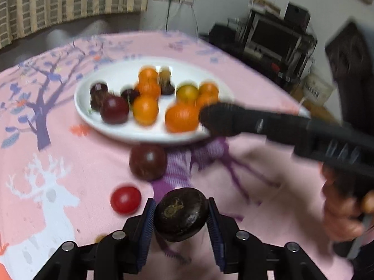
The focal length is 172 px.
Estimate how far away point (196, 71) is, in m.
0.323
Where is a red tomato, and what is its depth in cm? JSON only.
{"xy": [126, 200], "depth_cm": 14.4}
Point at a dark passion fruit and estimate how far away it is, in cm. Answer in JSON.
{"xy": [181, 218], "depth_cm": 10.3}
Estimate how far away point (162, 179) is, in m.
0.189
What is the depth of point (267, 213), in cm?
18.1
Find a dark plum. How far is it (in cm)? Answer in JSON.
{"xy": [148, 161], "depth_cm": 16.5}
